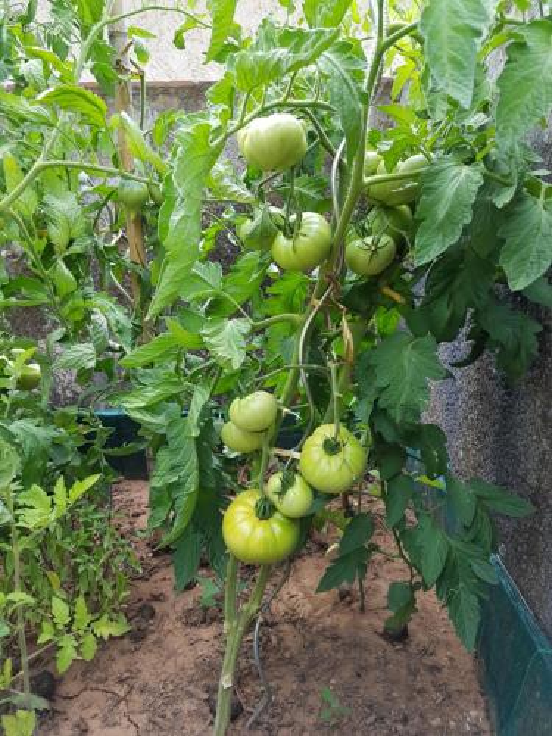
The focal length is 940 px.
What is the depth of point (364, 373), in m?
1.138
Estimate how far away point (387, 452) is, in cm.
119.0
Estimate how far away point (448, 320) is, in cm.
110.0
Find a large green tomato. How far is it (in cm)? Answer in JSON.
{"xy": [258, 530], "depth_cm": 109.5}
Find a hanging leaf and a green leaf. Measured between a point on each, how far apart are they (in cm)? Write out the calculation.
Hanging leaf: at (445, 206), depth: about 94.7 cm
Green leaf: at (184, 212), depth: about 88.0 cm
Offset in the image plane: about 25.8 cm
Depth offset = 94.7 - 88.0 = 6.7 cm
Distance = sqrt(offset in the image plane^2 + depth offset^2) = sqrt(25.8^2 + 6.7^2) = 26.7 cm
